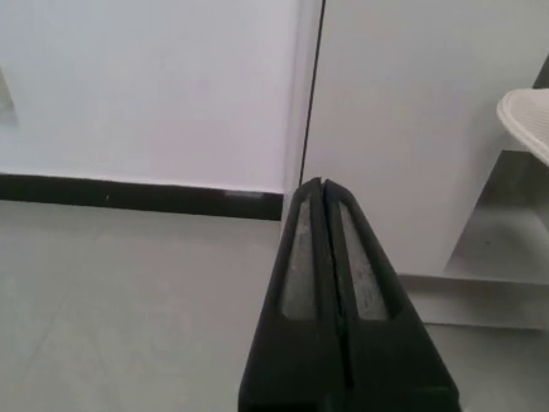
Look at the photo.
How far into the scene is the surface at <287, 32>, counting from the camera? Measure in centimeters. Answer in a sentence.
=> Seen from the camera, the surface at <287, 32> lies at a depth of 63.3 centimeters.
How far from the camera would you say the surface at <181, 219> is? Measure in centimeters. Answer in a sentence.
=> The surface at <181, 219> is at a depth of 81.5 centimeters.
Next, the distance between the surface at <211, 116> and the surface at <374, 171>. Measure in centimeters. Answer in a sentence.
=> The real-world distance between the surface at <211, 116> and the surface at <374, 171> is approximately 33.5 centimeters.
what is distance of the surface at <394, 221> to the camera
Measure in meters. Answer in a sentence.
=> The distance from the camera to the surface at <394, 221> is 0.550 meters.
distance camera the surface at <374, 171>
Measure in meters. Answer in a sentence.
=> The camera is separated from the surface at <374, 171> by 0.499 meters.
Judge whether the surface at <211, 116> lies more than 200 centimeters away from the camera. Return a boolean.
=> false
